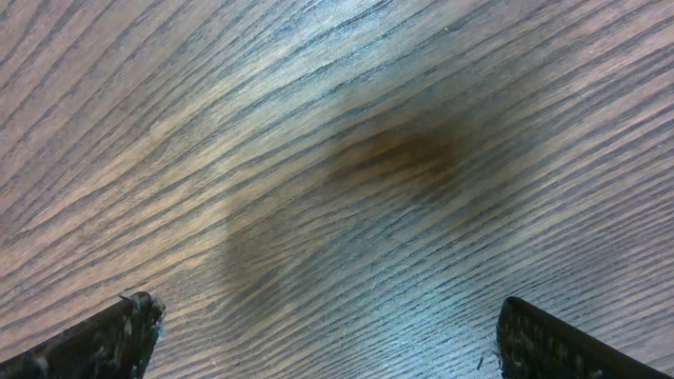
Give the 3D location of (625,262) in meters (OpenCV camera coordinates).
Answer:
(0.104, 0.027, 0.121)

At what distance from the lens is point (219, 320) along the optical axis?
0.152m

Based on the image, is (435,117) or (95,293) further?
(95,293)

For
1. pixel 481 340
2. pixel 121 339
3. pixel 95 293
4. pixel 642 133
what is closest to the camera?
pixel 121 339

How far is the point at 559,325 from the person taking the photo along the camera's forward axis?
2.92 inches

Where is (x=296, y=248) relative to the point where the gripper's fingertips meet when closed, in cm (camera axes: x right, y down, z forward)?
(-1.5, -1.0, 4.3)

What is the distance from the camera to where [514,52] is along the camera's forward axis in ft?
0.360

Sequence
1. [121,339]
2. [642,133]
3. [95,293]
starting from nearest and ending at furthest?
[121,339] → [642,133] → [95,293]

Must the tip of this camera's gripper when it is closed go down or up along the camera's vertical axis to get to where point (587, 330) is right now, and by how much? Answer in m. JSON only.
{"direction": "down", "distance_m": 0.019}

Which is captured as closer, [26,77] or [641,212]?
[641,212]

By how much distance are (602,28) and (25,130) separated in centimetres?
21.8

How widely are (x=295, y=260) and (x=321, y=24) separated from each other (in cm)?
8.9

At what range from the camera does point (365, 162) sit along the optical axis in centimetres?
12.5

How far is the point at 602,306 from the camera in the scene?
0.412 feet

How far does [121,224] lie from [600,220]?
188mm

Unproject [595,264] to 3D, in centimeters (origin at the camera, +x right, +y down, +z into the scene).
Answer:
(9.5, 2.8, 12.2)

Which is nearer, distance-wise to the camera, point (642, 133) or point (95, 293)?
point (642, 133)

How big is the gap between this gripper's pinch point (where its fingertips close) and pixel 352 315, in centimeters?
5.1

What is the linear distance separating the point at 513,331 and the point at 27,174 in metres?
0.195

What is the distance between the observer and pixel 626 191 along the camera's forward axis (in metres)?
0.115

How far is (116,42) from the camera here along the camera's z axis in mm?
128

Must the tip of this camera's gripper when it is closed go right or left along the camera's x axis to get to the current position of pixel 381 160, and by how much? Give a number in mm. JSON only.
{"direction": "right", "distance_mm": 18}

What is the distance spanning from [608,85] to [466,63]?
0.148 ft

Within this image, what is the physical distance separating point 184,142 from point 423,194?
0.308 feet

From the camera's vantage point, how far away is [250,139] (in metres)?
0.130

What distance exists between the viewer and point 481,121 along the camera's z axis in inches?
4.58

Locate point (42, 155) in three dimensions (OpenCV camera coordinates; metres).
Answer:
(-0.124, -0.014, 0.144)
